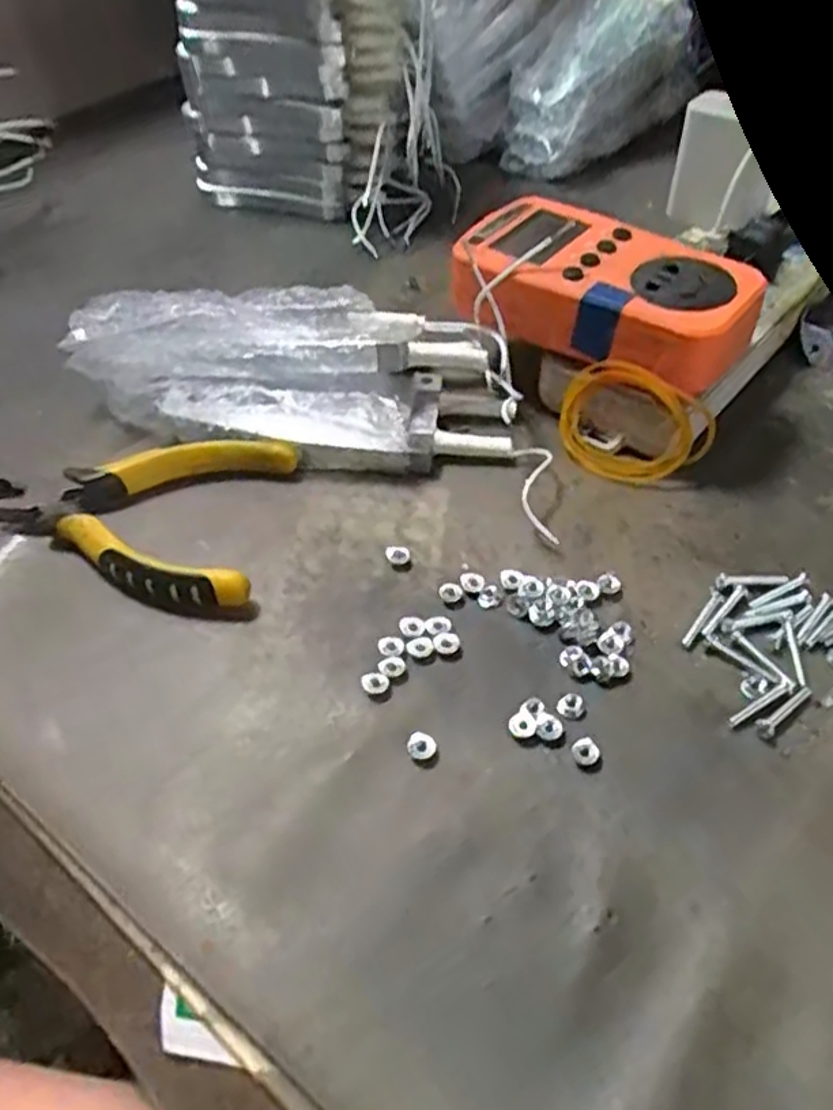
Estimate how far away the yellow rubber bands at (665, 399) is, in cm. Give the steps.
Opposite edges: (558, 424), (716, 424)
Physical size ≈ 6.8 cm
Apparent size = 716 - 558 = 158 px
Focal length ≈ 840 px
Distance from the camera = focal length · physical size / apparent size = 840 · 6.8 / 158 = 36.2 cm
